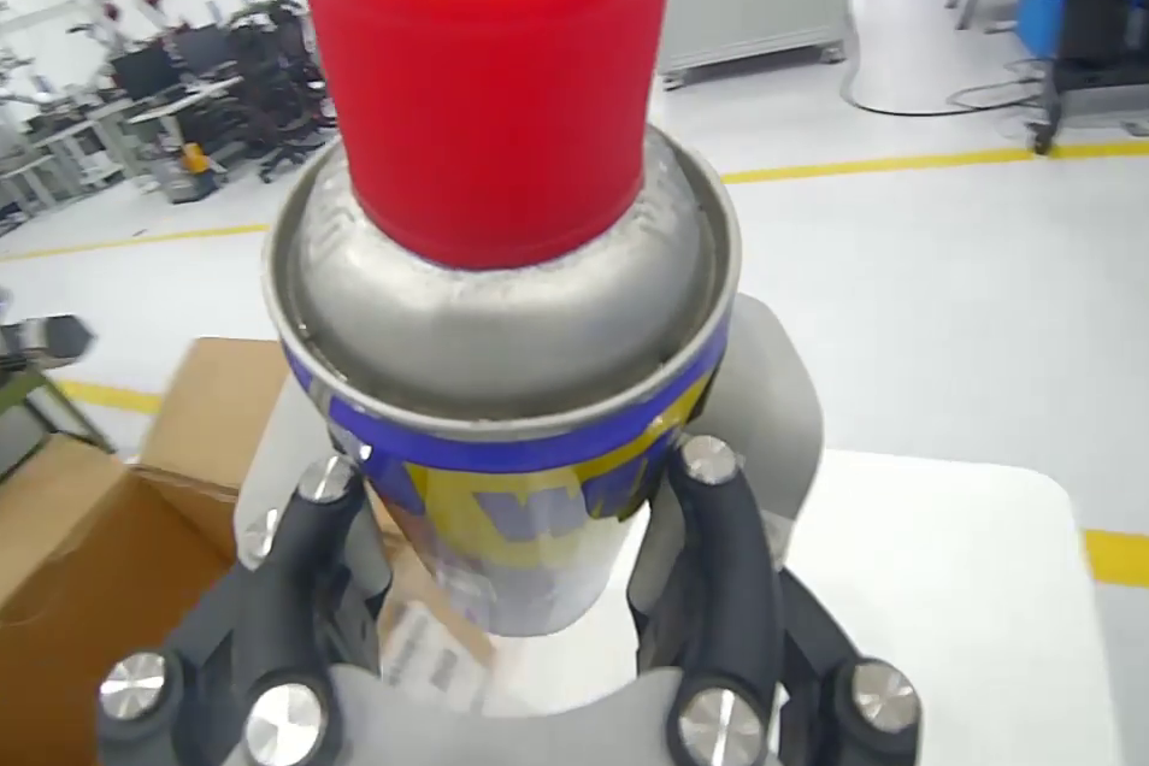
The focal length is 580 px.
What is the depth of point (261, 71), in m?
4.54
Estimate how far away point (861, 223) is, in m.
1.80
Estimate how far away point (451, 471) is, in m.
0.07
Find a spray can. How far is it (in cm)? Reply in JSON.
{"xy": [501, 284], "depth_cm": 6.6}
